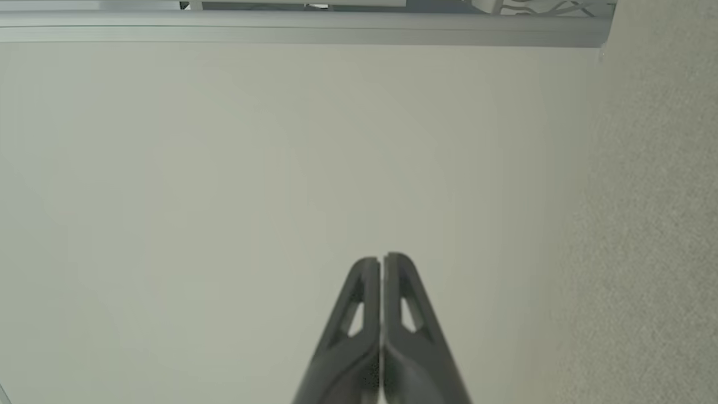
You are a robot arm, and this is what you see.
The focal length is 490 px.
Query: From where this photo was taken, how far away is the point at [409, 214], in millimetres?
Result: 591 mm
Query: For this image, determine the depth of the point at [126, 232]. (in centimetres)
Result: 61.0 cm
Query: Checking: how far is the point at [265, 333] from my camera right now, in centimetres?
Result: 70.9 cm
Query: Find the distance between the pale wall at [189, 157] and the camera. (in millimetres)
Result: 550 mm
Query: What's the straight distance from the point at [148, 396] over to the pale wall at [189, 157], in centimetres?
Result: 45.4 cm
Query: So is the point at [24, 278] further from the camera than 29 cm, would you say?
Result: yes
